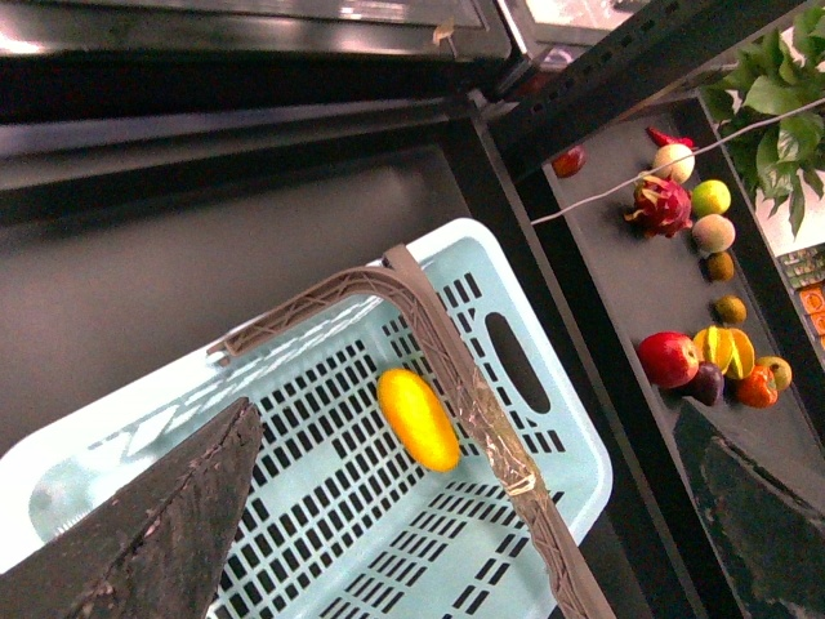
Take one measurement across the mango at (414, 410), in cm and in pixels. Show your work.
Real size ≈ 12.6 cm
Edges: (389, 369), (450, 471)
Size in the image = sqrt((450 - 389)^2 + (471 - 369)^2) = 119 px
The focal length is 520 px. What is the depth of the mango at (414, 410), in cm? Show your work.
Depth = focal length * real size / size in the image = 520 * 12.6 / 119 = 55.1 cm
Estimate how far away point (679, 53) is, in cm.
54.4
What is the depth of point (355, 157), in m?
0.650
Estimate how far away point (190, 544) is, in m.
0.076
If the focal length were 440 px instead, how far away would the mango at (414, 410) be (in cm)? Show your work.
Depth = focal length * real size / size in the image = 440 * 12.6 / 119 = 46.6 cm
